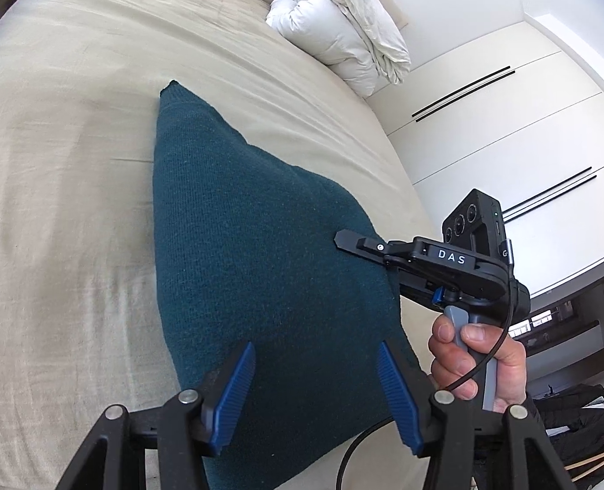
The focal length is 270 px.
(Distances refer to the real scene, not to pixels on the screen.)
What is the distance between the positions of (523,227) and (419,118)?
1130 millimetres

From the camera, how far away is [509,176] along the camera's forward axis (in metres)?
1.303

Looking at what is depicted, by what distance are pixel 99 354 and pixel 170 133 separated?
0.468ft

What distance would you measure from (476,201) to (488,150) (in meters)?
1.738

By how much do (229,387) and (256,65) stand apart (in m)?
0.534

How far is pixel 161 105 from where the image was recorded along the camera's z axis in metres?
0.194

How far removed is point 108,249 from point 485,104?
219.8 cm

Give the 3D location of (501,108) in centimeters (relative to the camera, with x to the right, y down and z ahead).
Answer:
(137.7, -102.5, 134.0)

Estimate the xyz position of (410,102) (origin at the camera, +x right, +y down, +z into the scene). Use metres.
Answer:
(0.862, -1.193, 1.861)

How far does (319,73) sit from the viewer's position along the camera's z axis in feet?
2.610

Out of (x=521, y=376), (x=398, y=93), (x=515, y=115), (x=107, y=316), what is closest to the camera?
(x=107, y=316)

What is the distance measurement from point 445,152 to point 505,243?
5.973ft

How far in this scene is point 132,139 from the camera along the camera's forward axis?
6.75 inches

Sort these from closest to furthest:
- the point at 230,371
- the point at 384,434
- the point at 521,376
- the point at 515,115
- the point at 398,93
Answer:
1. the point at 230,371
2. the point at 521,376
3. the point at 384,434
4. the point at 515,115
5. the point at 398,93

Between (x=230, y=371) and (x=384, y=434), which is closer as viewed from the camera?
(x=230, y=371)

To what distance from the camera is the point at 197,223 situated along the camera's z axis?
0.419 feet

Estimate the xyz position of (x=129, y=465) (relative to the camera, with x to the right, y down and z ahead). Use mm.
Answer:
(-47, 55, 41)

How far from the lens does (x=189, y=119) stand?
6.50 inches

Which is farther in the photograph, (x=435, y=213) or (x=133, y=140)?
(x=435, y=213)

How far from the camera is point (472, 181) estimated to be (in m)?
1.483

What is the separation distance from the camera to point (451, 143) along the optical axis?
1.611 m

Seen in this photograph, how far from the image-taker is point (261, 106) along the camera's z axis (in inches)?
14.09

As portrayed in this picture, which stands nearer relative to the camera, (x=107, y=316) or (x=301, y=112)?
(x=107, y=316)
